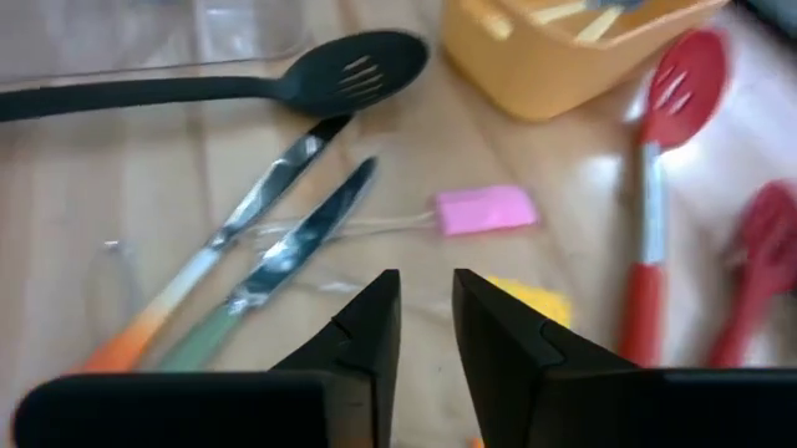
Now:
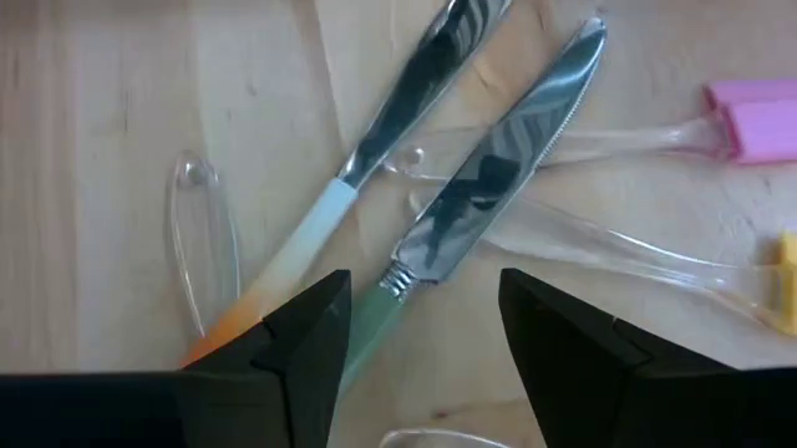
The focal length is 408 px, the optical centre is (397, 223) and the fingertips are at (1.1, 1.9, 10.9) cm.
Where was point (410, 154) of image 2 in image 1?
[254, 234]
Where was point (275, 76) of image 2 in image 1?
[175, 191]
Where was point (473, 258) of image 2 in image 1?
[286, 291]
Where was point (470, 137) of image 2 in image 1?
[292, 222]
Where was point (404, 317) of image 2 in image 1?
[234, 330]
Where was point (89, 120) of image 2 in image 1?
[45, 216]
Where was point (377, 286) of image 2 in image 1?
[222, 308]
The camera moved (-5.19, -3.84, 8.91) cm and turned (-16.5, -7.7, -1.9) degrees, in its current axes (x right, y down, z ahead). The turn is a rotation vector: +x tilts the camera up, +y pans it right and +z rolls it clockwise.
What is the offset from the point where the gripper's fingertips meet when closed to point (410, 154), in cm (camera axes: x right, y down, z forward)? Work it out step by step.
Same point in image 1: (254, 234)
Lens distortion: small
Corrected for the turn = (254, 234) rotated by (16.5, 7.7, 1.9) degrees = (311, 112)
Shift in x = 311 − 410 = -99 px
Pixels from centre = 311 − 397 = -86 px
Depth = (focal length × move right − pixels from centre × move ahead) ÷ shift = (408 × (-5.19) − (-86) × 8.91) ÷ (-99) = (-2117.52 − (-766.26)) ÷ (-99) = -1351.26 ÷ (-99) = 13.6 cm
Right of the camera = (x − centre x) × depth ÷ focal length = (410 − 397) × 13.6 ÷ 408 = 0.4 cm
Down from the camera = (y − centre y) × depth ÷ focal length = (154 − 223) × 13.6 ÷ 408 = -2.3 cm
Offset = (right, down, depth) − fingertips = (0.4, -2.3, 13.6) − (1.1, 1.9, 10.9) = (-0.7, -4.2, 2.7) cm
Is that point where the fingertips would close? no
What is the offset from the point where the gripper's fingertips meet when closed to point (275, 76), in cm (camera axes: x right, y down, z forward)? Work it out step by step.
Same point in image 1: (175, 191)
Lens distortion: too large to triangulate
Depth ≈ 14.3 cm
Right of the camera = (x − centre x) × depth ÷ focal length = (275 − 397) × 14.3 ÷ 408 = -4.3 cm
Down from the camera = (y − centre y) × depth ÷ focal length = (76 − 223) × 14.3 ÷ 408 = -5.2 cm
Offset = (right, down, depth) − fingertips = (-4.3, -5.2, 14.3) − (1.1, 1.9, 10.9) = (-5.4, -7.1, 3.4) cm
Is that point where the fingertips would close? no
